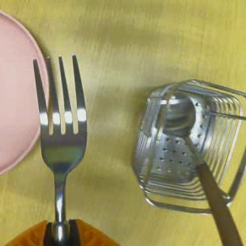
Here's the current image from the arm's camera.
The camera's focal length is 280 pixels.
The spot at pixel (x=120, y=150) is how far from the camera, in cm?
Roughly 28.0 cm.
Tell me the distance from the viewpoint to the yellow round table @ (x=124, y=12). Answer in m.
I'd say 0.268 m.
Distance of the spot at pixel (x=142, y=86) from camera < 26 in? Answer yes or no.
yes
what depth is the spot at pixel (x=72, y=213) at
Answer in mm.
That's 282 mm.
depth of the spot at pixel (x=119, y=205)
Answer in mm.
Depth: 284 mm.
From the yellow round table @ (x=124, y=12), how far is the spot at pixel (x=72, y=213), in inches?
It comes to 9.9 in.
